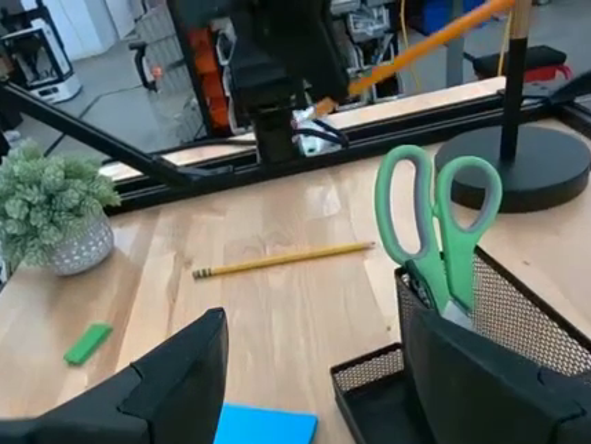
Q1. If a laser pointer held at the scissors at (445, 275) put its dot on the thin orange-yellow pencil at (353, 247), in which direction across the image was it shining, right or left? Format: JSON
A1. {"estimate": "left"}

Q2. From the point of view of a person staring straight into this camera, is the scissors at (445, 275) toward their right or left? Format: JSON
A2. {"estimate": "left"}

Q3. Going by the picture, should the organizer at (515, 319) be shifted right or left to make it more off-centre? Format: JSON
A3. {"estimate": "right"}

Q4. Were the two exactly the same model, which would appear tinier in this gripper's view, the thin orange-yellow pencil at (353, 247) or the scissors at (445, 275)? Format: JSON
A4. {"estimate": "the thin orange-yellow pencil"}

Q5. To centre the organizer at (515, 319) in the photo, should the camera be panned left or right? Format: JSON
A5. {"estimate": "right"}

